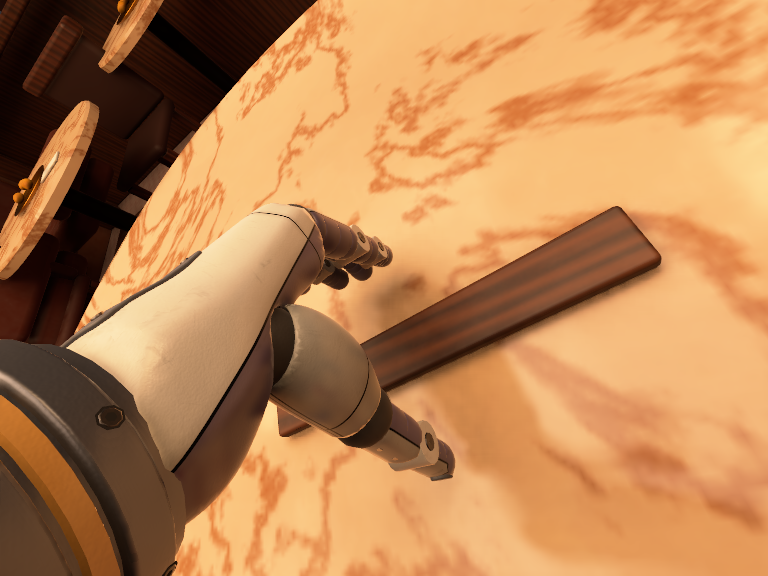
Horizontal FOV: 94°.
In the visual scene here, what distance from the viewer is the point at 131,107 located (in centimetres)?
203.7

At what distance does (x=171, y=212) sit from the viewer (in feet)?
1.70

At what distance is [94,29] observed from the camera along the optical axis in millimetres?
2276

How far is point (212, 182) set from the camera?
469 mm

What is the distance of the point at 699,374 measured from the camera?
0.462ft

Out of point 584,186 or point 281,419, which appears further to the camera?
point 281,419

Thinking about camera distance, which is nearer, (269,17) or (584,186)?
(584,186)

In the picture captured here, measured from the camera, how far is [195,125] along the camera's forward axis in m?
2.17

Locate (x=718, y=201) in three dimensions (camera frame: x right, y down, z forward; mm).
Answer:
(145, -37, 156)

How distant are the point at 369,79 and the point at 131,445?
360mm

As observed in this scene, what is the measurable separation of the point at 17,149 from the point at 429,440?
13.590 ft

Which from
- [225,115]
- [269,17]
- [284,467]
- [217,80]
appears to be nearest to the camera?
[284,467]

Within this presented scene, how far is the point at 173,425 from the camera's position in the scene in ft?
0.21

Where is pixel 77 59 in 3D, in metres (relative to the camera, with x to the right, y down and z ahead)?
(-1.529, -1.140, 1.795)

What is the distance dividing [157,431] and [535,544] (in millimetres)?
160

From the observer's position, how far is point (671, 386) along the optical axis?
144mm

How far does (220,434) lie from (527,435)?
0.471 ft

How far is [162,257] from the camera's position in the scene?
0.48m

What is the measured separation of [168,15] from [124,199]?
1.84 meters

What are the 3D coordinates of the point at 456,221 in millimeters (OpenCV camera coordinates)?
(46, -43, 230)

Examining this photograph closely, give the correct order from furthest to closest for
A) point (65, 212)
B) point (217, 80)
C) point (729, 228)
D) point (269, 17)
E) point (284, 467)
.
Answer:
point (269, 17)
point (217, 80)
point (65, 212)
point (284, 467)
point (729, 228)

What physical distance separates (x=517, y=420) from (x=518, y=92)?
0.666ft

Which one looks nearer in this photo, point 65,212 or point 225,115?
point 225,115
